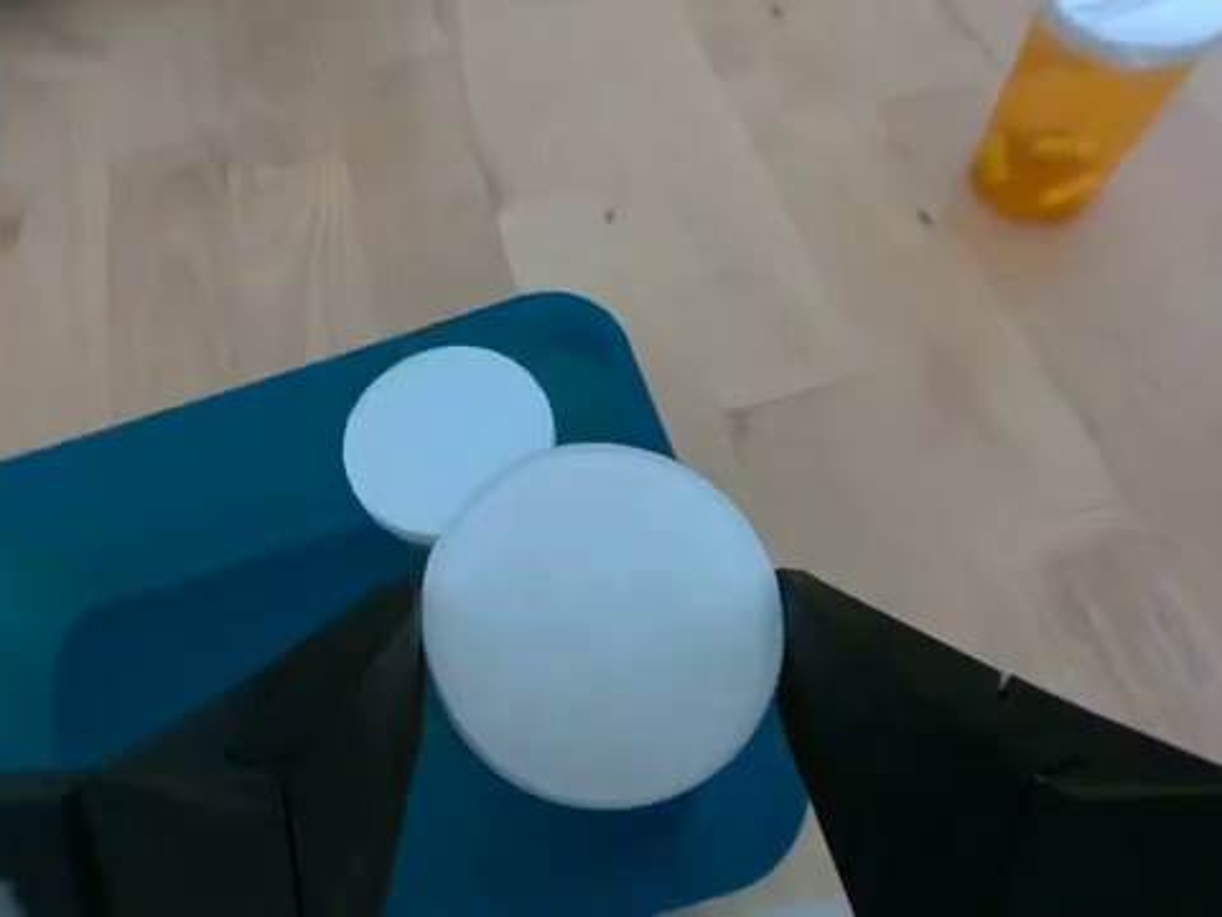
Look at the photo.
Operator: If someone at the camera is told to take the leftmost of the two, which do they pick, the white cap at <602, 594> or the bottle at <1111, 52>?
A: the bottle
B: the white cap
Robot: B: the white cap
Operator: To touch the bottle at <1111, 52>, would the camera have to travel farther than the white cap at <602, 594> is from it?
A: yes
B: no
Robot: A: yes
Operator: Someone meant to say 'the right one' of the white cap at <602, 594> and the bottle at <1111, 52>, as the camera sees them, but said 'the left one' by mistake. Which did they intend, the bottle at <1111, 52> or the white cap at <602, 594>?
A: the white cap
B: the bottle
Robot: B: the bottle
